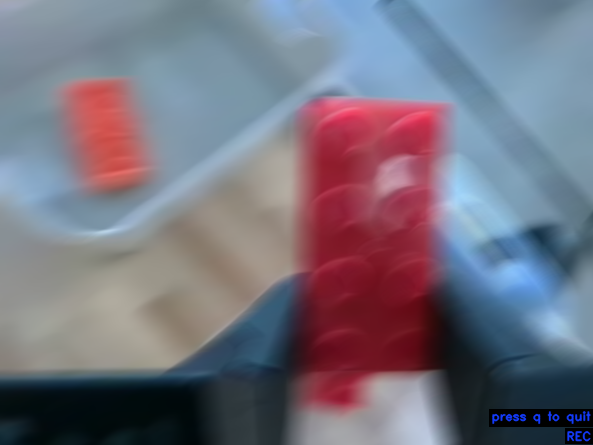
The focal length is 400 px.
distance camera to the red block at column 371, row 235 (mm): 89
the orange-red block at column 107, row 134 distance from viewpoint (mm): 246
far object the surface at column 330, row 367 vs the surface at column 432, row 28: surface at column 432, row 28
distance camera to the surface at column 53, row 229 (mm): 172
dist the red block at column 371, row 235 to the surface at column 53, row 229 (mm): 144
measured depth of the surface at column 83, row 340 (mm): 229
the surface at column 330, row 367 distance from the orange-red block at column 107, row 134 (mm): 216
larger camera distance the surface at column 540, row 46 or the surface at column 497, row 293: surface at column 540, row 46
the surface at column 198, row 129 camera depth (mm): 285
